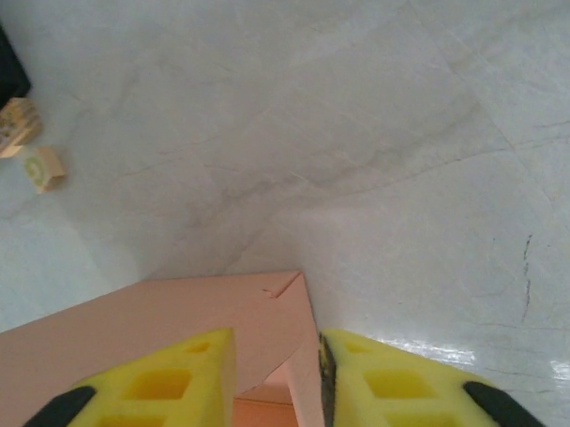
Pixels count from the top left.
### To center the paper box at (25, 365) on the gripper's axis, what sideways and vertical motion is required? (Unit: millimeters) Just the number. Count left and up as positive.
+113, -65

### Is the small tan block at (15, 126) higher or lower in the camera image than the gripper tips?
Higher

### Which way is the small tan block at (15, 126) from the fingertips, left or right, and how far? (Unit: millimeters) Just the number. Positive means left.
+219

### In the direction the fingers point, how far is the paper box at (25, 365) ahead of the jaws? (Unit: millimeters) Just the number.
48

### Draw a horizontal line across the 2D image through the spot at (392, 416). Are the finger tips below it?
No

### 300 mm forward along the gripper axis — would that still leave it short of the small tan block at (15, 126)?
No

